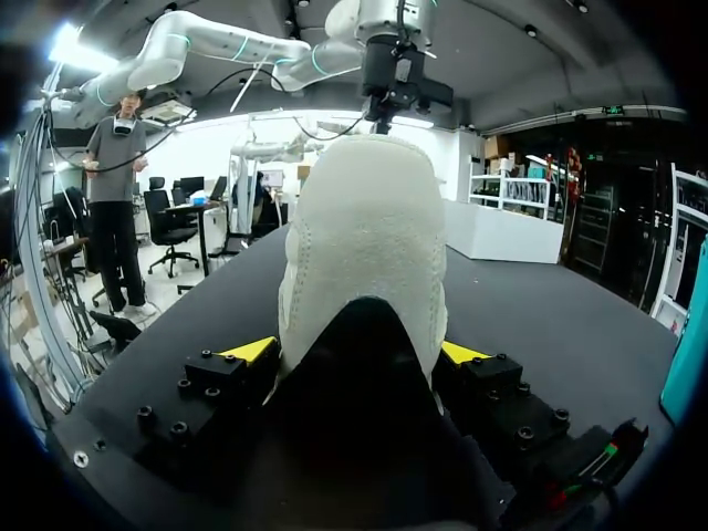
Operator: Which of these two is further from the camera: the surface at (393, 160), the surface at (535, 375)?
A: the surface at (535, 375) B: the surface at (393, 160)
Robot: A
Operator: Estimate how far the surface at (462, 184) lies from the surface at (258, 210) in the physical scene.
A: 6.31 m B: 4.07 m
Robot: B
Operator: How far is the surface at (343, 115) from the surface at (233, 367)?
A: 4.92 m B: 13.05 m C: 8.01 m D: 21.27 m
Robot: A
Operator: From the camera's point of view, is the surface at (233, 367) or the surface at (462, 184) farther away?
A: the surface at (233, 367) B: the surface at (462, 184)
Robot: B
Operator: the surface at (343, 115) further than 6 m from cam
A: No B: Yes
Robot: A
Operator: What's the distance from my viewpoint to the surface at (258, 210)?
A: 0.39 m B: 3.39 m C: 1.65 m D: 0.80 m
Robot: B
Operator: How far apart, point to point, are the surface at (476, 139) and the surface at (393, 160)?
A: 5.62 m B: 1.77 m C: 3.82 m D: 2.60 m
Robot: A
